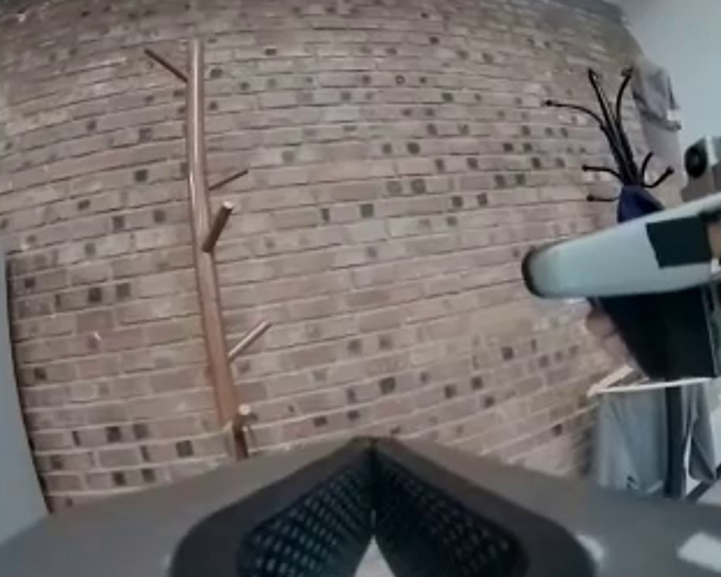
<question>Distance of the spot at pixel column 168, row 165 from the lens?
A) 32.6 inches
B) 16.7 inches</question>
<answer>A</answer>
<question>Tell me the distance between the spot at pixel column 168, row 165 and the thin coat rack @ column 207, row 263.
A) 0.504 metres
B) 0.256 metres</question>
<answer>A</answer>
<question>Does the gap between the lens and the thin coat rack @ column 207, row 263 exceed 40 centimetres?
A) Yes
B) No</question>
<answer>A</answer>
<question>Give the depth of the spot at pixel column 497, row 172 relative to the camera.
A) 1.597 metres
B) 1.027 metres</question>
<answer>B</answer>
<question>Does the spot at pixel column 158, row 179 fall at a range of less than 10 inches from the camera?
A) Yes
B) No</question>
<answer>B</answer>
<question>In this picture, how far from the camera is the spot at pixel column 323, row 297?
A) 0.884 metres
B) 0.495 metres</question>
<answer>A</answer>
